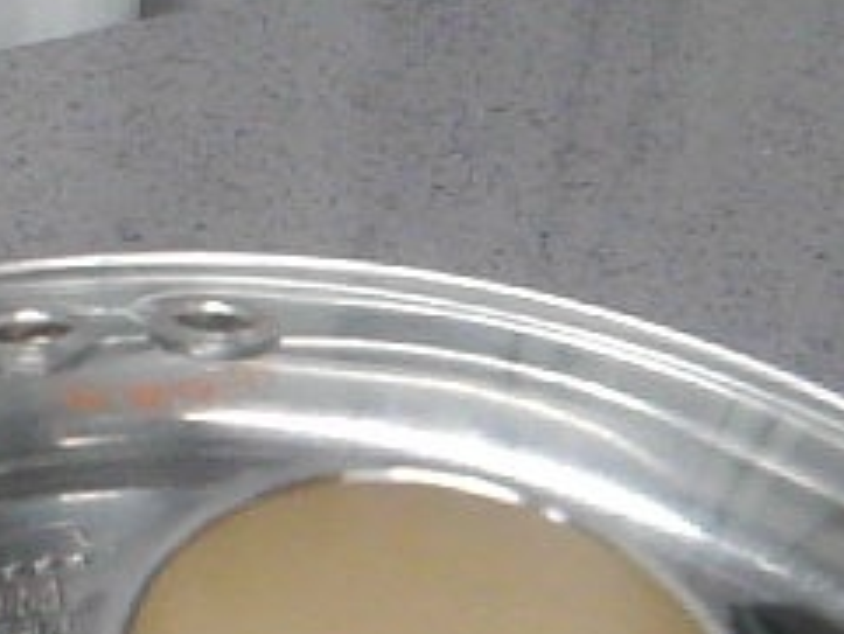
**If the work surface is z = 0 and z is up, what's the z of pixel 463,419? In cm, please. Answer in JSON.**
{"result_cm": 12.9}

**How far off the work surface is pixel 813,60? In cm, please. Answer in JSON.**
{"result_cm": 0.0}

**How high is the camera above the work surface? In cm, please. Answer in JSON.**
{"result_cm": 27.4}

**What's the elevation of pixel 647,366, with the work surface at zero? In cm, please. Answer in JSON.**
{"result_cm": 13.7}

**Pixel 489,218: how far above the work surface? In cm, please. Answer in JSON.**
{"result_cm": 0.0}

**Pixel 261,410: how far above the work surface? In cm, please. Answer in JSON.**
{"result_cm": 12.6}

